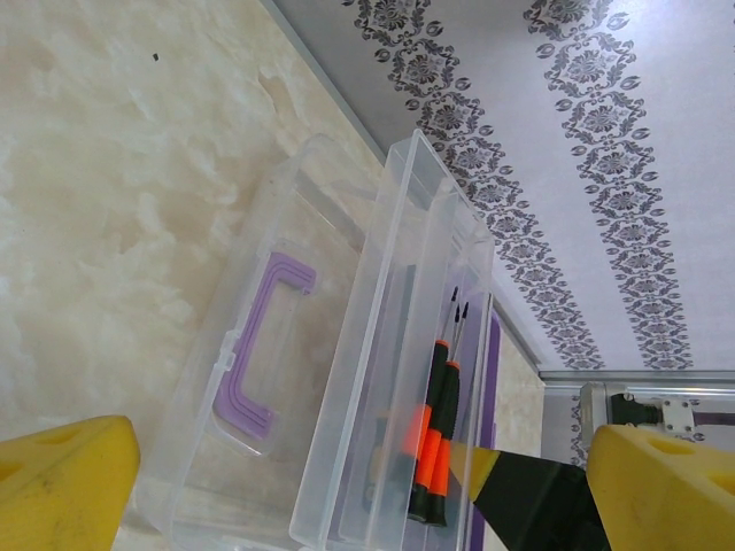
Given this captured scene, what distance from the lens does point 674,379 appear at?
2.545 feet

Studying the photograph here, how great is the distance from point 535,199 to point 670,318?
322 mm

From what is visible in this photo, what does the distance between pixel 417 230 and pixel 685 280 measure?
47.3 cm

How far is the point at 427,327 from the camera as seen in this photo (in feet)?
0.901

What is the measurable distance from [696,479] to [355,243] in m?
0.367

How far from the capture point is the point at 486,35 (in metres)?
0.386

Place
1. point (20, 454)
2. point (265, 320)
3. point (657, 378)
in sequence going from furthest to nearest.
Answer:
point (657, 378) > point (265, 320) > point (20, 454)

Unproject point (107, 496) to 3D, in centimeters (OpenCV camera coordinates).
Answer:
(-4.8, 4.1, 8.5)

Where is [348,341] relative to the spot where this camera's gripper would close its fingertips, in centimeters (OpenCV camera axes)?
(-0.6, -0.4, 12.6)

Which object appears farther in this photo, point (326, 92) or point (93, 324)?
point (326, 92)

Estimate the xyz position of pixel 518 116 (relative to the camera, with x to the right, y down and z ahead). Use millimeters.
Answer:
(158, -162, 447)

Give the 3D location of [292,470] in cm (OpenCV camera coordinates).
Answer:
(-5.0, 14.0, 33.1)

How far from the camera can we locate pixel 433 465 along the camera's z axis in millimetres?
257

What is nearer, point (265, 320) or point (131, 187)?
point (131, 187)

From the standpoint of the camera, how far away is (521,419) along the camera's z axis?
739 millimetres

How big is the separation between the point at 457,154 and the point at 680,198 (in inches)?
9.56

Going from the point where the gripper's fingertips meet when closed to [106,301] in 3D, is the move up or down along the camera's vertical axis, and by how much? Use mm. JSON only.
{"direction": "up", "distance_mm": 22}

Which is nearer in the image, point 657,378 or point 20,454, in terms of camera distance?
point 20,454

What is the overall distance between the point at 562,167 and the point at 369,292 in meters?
0.359

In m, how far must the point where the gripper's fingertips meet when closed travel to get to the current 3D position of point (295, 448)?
0.263

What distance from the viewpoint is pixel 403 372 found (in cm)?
26.6

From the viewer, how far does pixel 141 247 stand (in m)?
0.261

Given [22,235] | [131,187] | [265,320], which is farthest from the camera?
[265,320]

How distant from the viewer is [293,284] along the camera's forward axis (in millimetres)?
349

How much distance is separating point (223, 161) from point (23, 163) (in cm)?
12.1

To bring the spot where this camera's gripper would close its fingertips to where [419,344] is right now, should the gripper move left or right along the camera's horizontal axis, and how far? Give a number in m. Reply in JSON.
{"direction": "right", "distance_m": 0.035}

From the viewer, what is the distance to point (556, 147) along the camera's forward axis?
1.531ft
